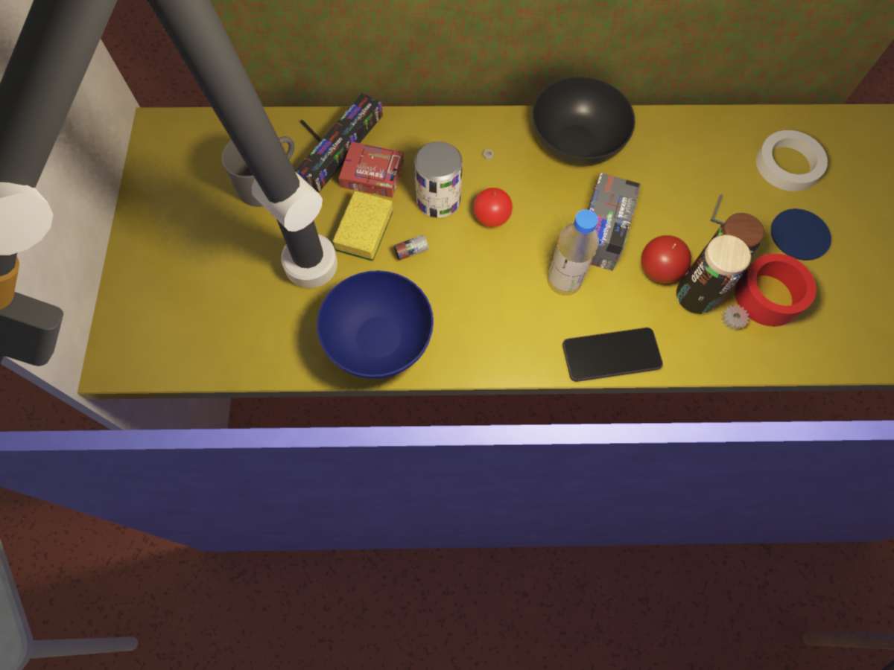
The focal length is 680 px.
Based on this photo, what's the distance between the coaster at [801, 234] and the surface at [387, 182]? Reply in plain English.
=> The distance of the coaster at [801, 234] from the surface at [387, 182] is about 68.5 cm.
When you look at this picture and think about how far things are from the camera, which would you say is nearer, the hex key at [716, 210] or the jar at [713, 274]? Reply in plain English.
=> Depth-wise, of the hex key at [716, 210] and the jar at [713, 274], the nearer is the jar.
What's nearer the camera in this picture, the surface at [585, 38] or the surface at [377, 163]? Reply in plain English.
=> Between the surface at [377, 163] and the surface at [585, 38], the nearer to the camera turns out to be the surface at [377, 163].
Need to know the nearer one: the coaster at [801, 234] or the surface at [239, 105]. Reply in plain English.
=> Comparing how far the coaster at [801, 234] and the surface at [239, 105] are from the camera, the nearer is the surface at [239, 105].
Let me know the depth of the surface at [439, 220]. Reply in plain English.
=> Seen from the camera, the surface at [439, 220] lies at a depth of 112.6 cm.
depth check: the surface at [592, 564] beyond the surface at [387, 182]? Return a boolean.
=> True
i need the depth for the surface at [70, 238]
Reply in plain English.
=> Relative to the camera, the surface at [70, 238] sits at a depth of 98.9 cm.
